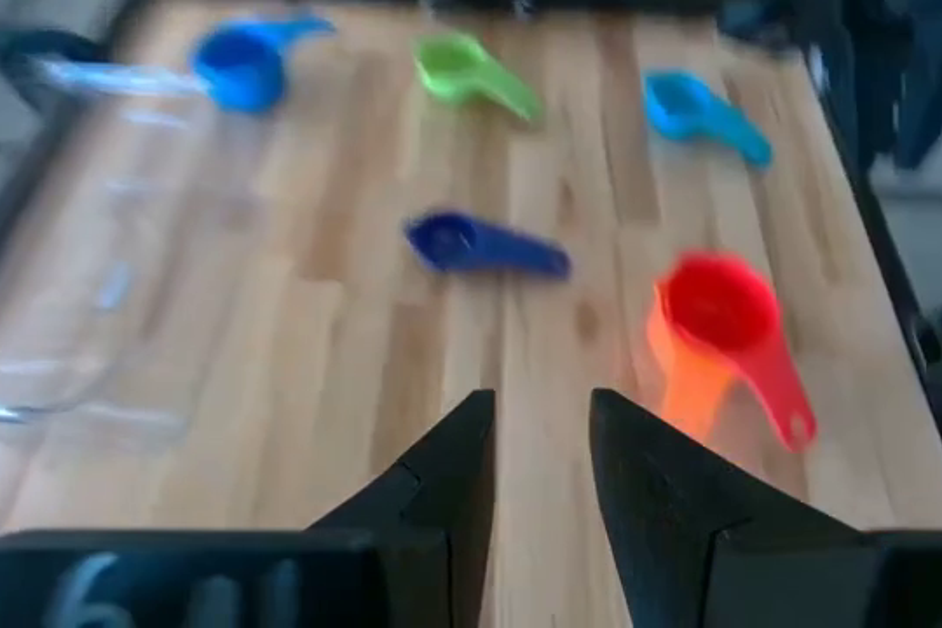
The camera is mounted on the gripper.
**Question:** sideways offset the red plastic measuring cup vs gripper
Report lengths in mm. Just the number. Positive means right.
**Answer:** 138

**Question:** What forward advance puts the fingertips level with the red plastic measuring cup (mm)? Just the number.
**Answer:** 260

